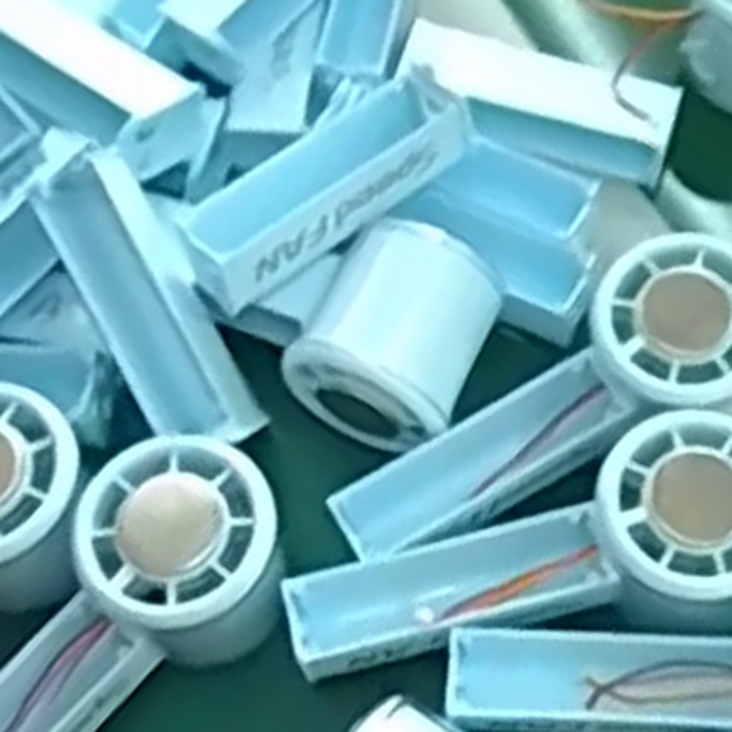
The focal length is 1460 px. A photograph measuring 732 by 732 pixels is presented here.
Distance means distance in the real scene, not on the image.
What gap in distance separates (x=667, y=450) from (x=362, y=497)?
0.318 feet

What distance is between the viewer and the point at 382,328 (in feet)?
1.528

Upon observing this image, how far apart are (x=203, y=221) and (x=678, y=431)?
16.2cm

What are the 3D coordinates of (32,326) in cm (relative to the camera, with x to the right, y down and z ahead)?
(-11.0, -1.3, 49.8)

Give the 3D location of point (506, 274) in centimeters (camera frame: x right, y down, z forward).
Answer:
(4.7, -3.1, 48.2)

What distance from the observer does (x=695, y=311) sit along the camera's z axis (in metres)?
0.442

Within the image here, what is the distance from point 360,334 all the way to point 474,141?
83 millimetres

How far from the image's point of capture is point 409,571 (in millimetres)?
442

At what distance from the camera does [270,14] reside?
531 mm

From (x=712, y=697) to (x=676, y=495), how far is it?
62 mm

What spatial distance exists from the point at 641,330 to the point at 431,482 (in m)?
0.082

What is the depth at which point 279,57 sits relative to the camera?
0.538m

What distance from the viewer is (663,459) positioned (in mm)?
422

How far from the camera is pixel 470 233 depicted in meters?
0.492

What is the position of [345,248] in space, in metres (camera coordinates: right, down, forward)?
(-0.006, -0.039, 0.486)

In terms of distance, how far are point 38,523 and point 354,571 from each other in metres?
0.093

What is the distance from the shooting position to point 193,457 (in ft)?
1.442

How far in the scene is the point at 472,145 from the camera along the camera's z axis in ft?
1.625
